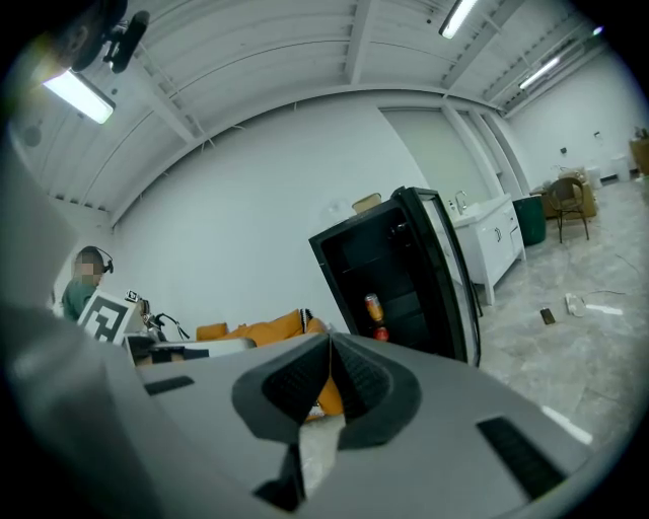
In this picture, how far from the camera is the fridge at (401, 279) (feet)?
2.5 ft
